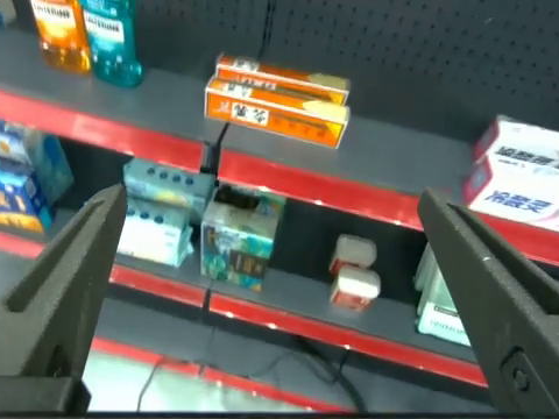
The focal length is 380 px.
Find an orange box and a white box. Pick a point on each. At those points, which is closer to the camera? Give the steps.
Orange box: pixel (238, 69), depth ≈ 52.4 cm
White box: pixel (538, 196), depth ≈ 42.7 cm
Compare the depths: 42.7 < 52.4
Closer to the camera: white box
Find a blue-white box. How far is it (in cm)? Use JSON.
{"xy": [5, 140], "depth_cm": 73.5}
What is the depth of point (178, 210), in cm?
79.5
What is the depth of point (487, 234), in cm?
10.2
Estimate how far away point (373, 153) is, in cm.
51.5
